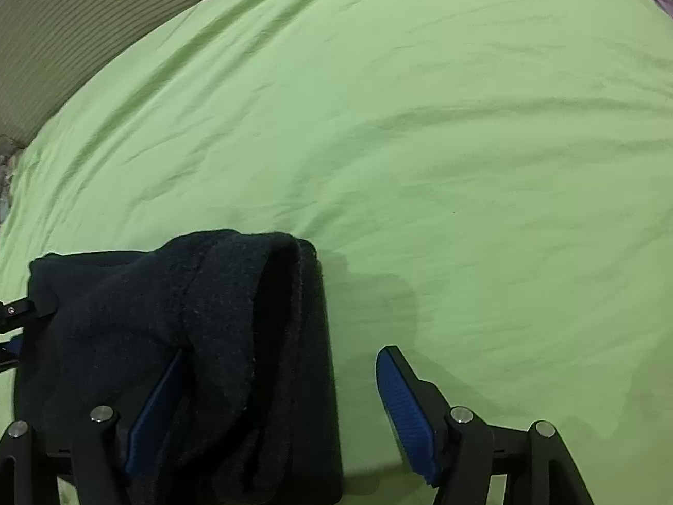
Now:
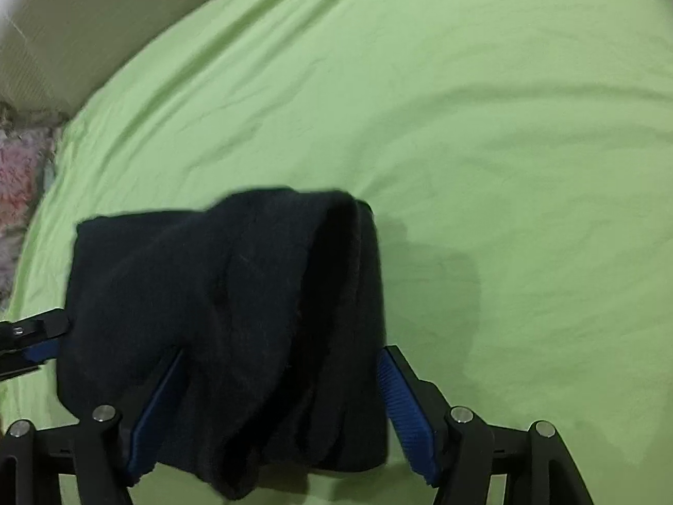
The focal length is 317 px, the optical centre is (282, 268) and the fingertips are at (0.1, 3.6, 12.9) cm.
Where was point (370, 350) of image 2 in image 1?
[317, 389]
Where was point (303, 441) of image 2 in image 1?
[250, 481]
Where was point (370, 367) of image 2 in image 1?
[316, 403]
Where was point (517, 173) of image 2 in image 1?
[466, 198]
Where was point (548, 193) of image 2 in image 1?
[499, 217]
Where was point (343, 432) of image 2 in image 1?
[292, 472]
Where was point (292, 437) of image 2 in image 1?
[239, 476]
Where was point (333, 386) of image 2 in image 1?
[280, 428]
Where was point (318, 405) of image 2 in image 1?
[266, 446]
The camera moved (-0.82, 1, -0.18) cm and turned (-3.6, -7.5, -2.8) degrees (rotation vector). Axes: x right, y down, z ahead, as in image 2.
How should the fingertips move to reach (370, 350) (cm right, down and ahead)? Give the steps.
Same point in image 1: (317, 389)
Lens distortion: too large to triangulate
Depth by eye ≈ 12.9 cm
Right of the camera ≈ 3.8 cm
Down from the camera ≈ 3.5 cm
Offset = (right, down, depth) − fingertips = (3.8, 3.5, 12.9) − (0.1, 3.6, 12.9) = (3.7, -0.1, 0.0) cm
Would closing now pinch that exact spot? maybe
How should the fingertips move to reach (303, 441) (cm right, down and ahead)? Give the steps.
Same point in image 1: (250, 481)
Lens distortion: too large to triangulate
Depth by eye ≈ 11.8 cm
Right of the camera ≈ 0.9 cm
Down from the camera ≈ 7.2 cm
Offset = (right, down, depth) − fingertips = (0.9, 7.2, 11.8) − (0.1, 3.6, 12.9) = (0.8, 3.6, -1.1) cm
Would closing now pinch that exact spot? no
